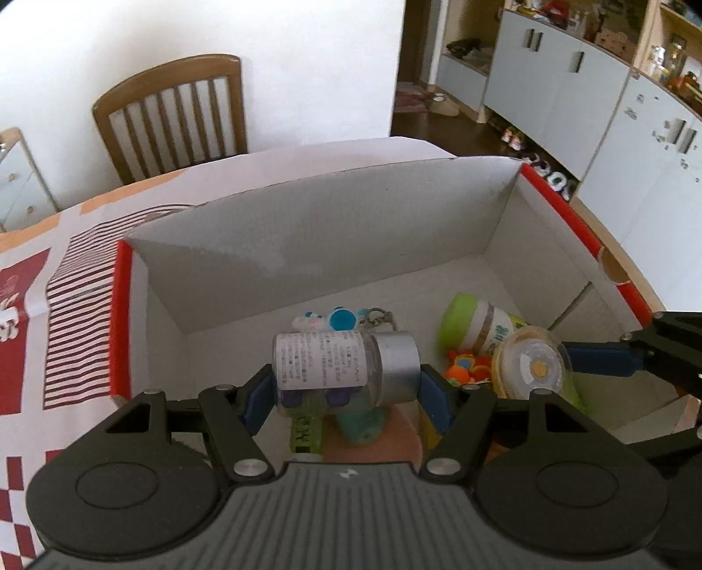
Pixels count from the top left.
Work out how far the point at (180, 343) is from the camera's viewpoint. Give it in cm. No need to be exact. 21 cm.
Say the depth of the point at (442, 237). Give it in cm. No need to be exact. 25 cm.
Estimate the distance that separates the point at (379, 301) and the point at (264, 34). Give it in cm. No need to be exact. 91 cm.
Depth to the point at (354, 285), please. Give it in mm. 262 mm.
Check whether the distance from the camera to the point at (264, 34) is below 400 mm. Nope.
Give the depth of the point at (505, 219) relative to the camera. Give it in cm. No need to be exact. 25 cm.
